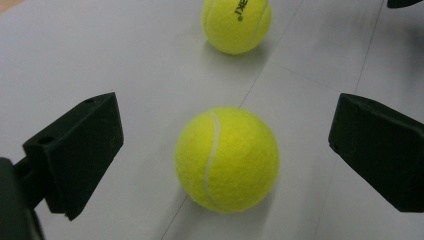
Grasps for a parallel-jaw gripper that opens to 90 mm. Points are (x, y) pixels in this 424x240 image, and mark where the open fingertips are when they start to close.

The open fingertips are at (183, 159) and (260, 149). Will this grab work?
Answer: No

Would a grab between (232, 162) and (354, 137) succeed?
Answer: No

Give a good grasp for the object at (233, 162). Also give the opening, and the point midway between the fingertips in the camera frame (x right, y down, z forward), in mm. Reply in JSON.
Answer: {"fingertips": [[163, 144], [290, 183]], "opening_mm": 85, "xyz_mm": [8, 28, 139]}

